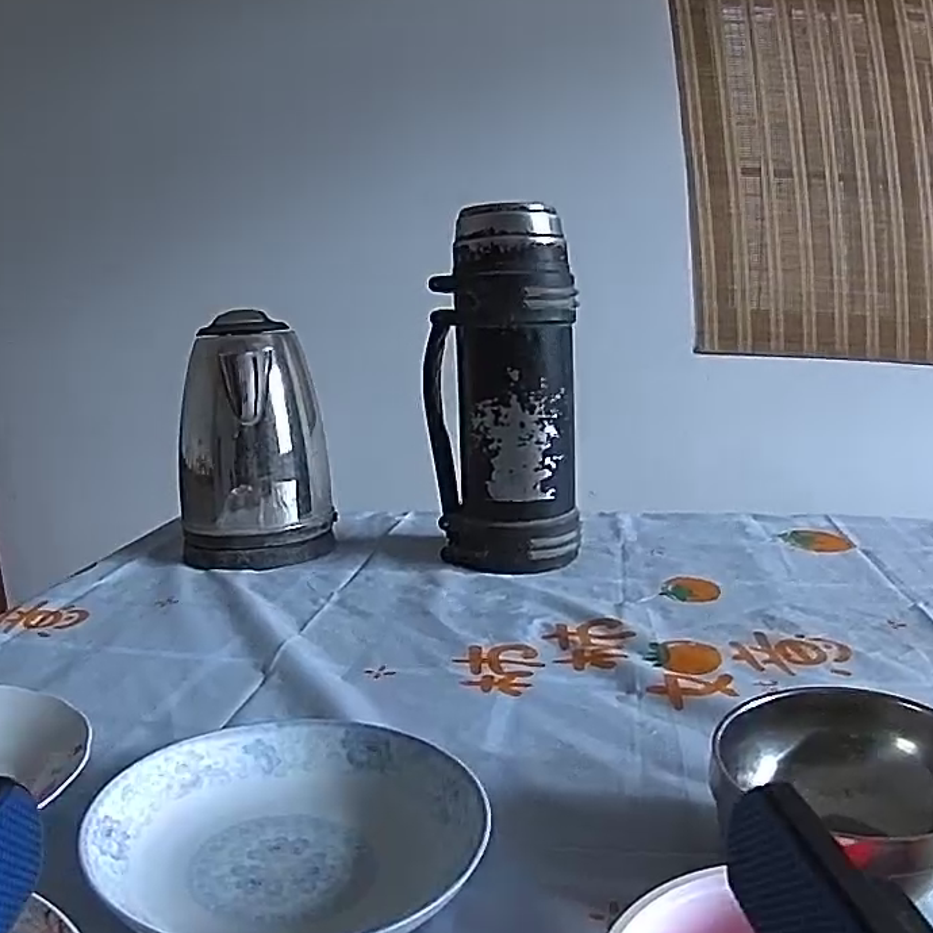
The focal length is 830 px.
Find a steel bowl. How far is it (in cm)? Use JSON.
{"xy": [894, 776], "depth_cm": 30.4}
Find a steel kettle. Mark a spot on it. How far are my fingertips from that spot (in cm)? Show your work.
Where the fingertips would meet: at (386, 775), depth ≈ 12.9 cm
Steel kettle: at (254, 490), depth ≈ 80.4 cm
Forward = object depth - fingertip depth = 80.4 - 12.9 = 67.5 cm
Right of the fingertips ≈ -12.3 cm
Down from the fingertips ≈ -9.1 cm
Straight-line distance = √(forward² + right² + down²) = √(67.5² + (-12.3)² + (-9.1)²) = 69.2 cm
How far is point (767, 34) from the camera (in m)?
1.60
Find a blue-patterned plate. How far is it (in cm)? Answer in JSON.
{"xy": [292, 844], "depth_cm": 36.3}
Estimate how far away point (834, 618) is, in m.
0.59
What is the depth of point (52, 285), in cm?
227.5
